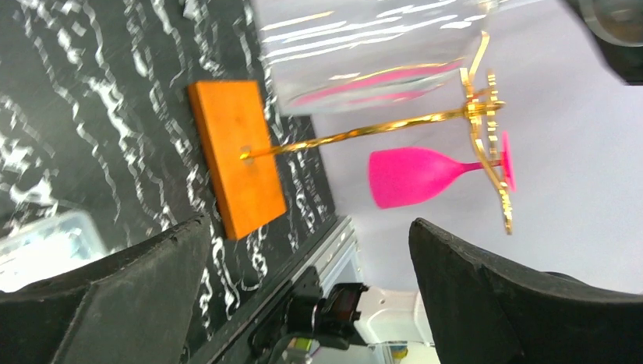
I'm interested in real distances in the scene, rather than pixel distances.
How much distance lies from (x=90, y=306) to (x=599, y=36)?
269mm

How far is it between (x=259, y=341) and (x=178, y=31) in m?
0.442

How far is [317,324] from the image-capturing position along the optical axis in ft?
1.620

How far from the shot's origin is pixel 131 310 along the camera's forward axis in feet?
0.277

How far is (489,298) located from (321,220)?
61.4cm

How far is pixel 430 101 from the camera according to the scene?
0.601 meters

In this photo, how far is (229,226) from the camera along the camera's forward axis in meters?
0.455

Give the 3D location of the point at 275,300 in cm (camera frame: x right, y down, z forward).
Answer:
(-7.4, 18.9, 53.5)

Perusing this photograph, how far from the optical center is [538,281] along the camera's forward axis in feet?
0.260

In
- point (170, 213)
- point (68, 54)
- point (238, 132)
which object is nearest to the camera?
point (68, 54)

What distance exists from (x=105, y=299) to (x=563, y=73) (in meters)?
0.625

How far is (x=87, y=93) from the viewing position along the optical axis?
0.324 metres

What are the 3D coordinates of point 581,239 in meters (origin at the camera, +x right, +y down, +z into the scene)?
(0.451, 0.100, 0.587)

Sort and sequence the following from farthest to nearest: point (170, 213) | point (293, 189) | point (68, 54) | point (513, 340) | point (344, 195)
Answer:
point (344, 195), point (293, 189), point (170, 213), point (68, 54), point (513, 340)

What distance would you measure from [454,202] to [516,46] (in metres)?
0.286

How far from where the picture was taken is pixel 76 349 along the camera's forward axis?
0.065 m

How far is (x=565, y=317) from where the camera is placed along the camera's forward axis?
0.059 metres

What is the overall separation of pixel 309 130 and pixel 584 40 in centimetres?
46.1

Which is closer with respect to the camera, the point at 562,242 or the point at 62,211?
the point at 62,211

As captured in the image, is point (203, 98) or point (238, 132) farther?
point (238, 132)

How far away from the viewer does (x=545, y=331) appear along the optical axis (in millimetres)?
63

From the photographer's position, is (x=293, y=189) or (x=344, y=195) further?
(x=344, y=195)

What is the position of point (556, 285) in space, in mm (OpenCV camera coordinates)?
(54, 24, 77)
